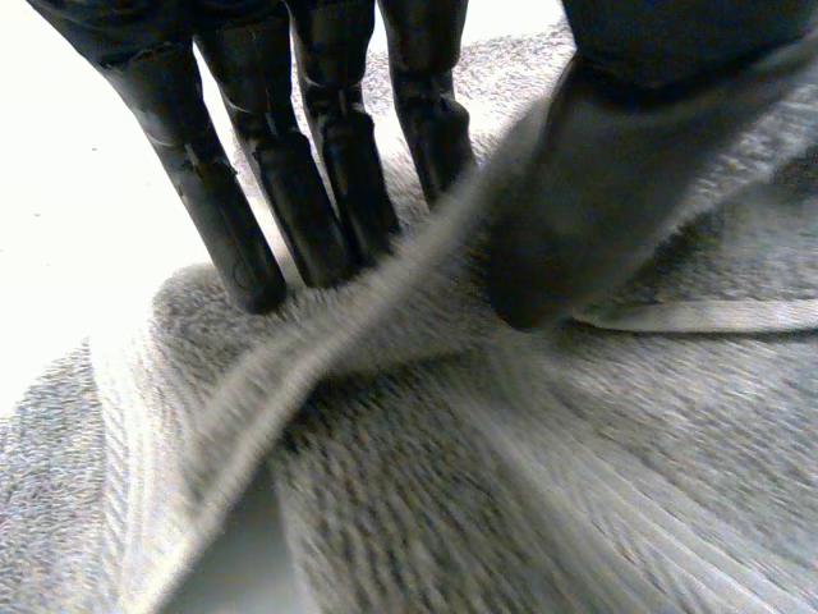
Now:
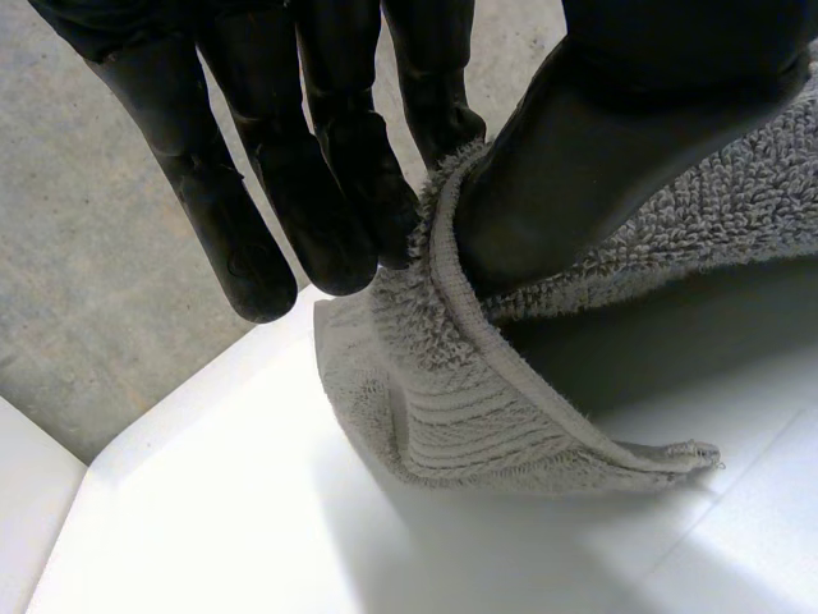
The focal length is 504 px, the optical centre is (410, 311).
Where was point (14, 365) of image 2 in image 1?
out of view
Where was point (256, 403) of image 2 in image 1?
out of view
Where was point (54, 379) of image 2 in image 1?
out of view
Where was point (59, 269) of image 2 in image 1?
out of view
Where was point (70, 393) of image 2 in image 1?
out of view
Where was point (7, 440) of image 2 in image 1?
out of view
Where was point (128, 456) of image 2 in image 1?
out of view
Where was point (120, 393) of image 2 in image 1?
out of view
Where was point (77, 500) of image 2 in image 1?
out of view
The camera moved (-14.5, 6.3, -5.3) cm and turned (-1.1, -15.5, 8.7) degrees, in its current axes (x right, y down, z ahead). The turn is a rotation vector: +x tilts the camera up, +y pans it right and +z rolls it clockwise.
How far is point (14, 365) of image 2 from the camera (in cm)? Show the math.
In image 1: out of view, so can't triangulate
Estimated depth ≈ 52.9 cm
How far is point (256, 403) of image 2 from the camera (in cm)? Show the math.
In image 1: out of view, so can't triangulate
Estimated depth ≈ 40.9 cm
